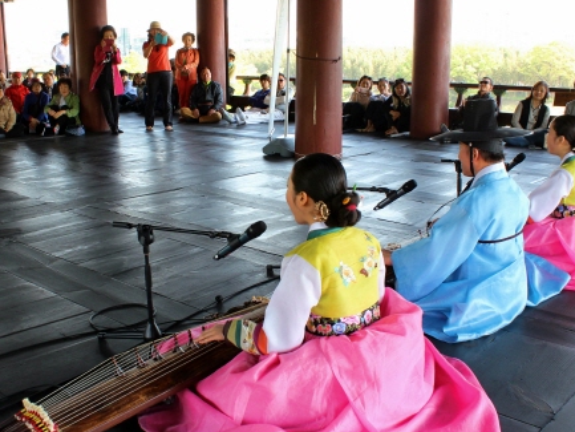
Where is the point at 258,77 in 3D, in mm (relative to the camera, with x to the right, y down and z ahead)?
(-559, -2638, 13318)

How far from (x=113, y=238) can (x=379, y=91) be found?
22.2ft

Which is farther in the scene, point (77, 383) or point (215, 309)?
point (215, 309)

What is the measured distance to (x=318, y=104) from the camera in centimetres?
724

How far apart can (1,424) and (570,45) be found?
34.8 ft

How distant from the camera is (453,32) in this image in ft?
29.8

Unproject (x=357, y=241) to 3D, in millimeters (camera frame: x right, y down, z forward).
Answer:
(194, 70, 1953)

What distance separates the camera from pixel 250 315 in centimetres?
230

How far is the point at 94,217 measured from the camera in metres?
4.78

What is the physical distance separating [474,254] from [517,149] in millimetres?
5784

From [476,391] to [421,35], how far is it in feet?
24.0

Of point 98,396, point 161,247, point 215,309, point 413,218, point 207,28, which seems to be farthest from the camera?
point 207,28

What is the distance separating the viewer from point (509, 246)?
289 cm

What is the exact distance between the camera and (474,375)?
2.47 m

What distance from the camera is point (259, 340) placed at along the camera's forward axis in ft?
6.36

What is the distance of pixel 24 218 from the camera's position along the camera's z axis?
4739 mm

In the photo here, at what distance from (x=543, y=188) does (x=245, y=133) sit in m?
6.49

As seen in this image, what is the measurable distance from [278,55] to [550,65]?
18.8 feet

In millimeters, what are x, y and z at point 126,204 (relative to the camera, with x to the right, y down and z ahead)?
(-1199, -89, 5172)

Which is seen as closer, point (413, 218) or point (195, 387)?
point (195, 387)

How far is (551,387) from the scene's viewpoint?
97.4 inches

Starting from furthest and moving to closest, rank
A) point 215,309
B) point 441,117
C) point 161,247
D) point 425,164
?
point 441,117
point 425,164
point 161,247
point 215,309

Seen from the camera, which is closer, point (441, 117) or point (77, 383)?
point (77, 383)
